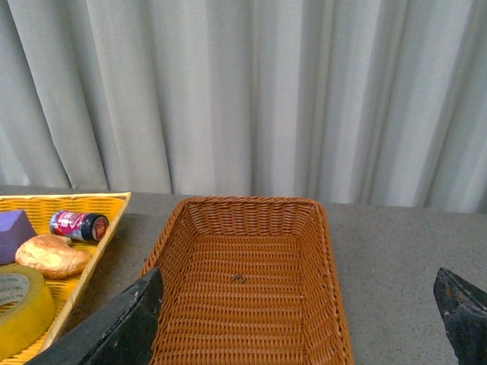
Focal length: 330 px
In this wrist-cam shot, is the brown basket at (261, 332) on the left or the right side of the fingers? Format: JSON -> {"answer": "left"}
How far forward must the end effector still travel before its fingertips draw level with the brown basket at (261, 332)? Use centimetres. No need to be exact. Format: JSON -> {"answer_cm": 19}
